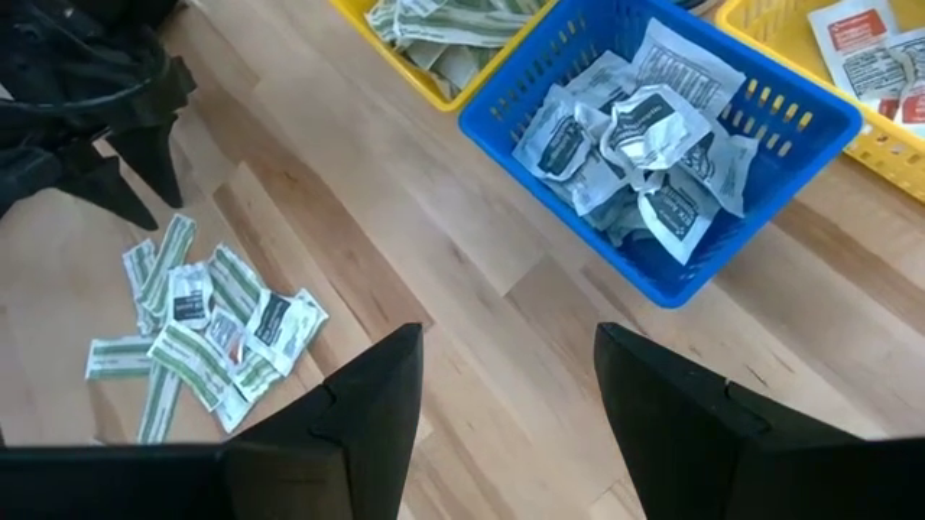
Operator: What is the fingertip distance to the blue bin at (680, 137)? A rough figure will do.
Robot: 156 millimetres.
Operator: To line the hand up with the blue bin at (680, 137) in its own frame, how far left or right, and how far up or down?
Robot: 86 millimetres to the right, then 33 millimetres up.
